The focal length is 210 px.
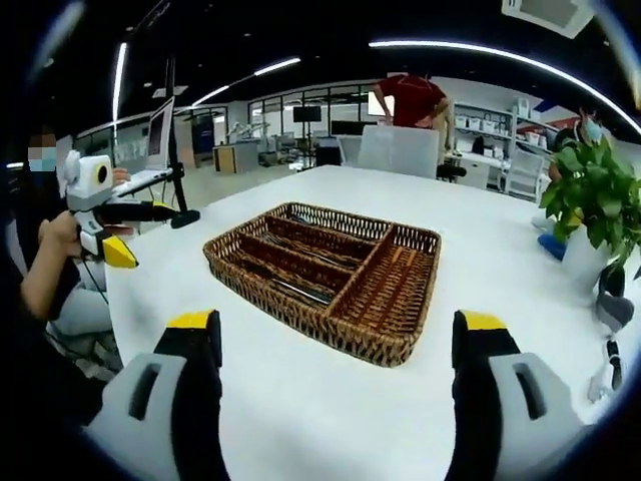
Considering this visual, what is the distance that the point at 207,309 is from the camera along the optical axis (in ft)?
0.85

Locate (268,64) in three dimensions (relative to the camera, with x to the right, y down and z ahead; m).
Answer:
(-1.392, -3.550, 3.573)

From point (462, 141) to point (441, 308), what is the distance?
4635 millimetres

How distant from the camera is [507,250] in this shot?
0.40 metres

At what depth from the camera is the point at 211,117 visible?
4.89 meters

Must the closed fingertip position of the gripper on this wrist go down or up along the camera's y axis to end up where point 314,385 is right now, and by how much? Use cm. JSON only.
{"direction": "down", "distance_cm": 10.8}

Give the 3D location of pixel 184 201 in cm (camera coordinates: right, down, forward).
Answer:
(-62.3, -9.8, 74.2)

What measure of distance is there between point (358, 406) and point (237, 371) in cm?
13.3

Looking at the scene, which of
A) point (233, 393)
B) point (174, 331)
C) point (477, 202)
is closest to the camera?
point (174, 331)

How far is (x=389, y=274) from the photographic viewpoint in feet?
1.09

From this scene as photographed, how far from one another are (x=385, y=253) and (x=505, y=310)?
0.803 feet

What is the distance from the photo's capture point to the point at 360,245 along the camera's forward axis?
0.35 metres

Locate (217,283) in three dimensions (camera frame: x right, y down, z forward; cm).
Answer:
(-19.4, 9.9, 31.6)

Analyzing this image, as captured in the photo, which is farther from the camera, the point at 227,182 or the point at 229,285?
the point at 227,182

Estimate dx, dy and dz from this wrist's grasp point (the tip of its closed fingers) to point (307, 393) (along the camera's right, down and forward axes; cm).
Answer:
(-3.5, 11.3, 3.4)

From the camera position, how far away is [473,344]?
0.216 ft

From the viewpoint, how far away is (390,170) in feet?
3.64

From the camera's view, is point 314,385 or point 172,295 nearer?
point 314,385

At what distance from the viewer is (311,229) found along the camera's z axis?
40.1cm

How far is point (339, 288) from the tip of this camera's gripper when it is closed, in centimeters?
16.9

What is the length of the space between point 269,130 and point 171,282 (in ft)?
19.40

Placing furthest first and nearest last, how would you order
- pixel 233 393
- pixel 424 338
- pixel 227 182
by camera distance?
pixel 227 182
pixel 424 338
pixel 233 393

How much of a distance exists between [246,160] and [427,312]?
16.448 feet

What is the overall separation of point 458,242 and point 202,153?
21.074 feet

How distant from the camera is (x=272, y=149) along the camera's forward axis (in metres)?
5.13

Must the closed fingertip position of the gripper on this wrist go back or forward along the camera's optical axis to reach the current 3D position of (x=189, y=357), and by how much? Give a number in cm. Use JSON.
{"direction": "back", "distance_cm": 7.1}

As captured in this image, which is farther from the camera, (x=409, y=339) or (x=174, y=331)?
(x=409, y=339)
